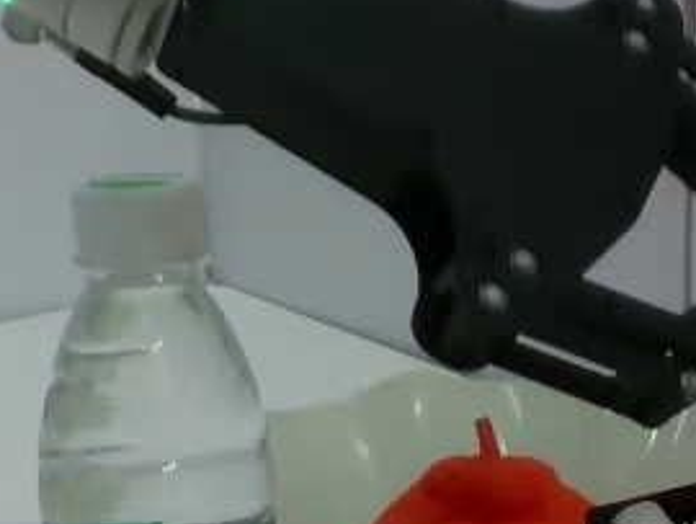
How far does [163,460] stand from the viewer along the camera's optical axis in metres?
0.374

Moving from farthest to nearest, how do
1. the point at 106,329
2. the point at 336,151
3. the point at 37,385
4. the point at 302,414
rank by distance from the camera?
the point at 37,385
the point at 302,414
the point at 106,329
the point at 336,151

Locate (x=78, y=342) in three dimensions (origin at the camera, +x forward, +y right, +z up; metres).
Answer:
(0.383, -0.067, -0.020)

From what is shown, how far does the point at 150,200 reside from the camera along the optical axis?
36.6cm

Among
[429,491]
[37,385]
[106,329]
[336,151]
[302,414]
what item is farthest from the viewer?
[37,385]

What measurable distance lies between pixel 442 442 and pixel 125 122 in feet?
1.406

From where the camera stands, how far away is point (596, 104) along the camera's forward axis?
300mm

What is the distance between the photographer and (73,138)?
93.6cm

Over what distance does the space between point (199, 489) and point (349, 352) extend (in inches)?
18.28

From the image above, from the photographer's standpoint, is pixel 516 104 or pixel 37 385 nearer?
pixel 516 104

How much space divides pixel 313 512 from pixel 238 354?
176 millimetres

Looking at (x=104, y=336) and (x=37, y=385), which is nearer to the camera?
(x=104, y=336)

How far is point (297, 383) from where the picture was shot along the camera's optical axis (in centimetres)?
79.4

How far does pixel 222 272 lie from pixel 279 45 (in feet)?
2.323

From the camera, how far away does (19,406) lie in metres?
0.772

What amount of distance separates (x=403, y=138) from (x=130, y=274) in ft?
0.353

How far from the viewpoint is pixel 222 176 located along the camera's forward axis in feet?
3.179

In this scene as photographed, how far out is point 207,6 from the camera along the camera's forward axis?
0.286m

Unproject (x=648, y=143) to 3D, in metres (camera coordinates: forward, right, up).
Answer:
(0.304, 0.058, 0.023)

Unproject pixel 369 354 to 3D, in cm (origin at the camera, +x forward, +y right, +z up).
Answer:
(83.2, 1.2, -5.0)

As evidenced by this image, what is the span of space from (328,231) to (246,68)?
585 mm

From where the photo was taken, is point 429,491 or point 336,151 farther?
point 429,491

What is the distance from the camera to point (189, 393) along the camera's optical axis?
378mm
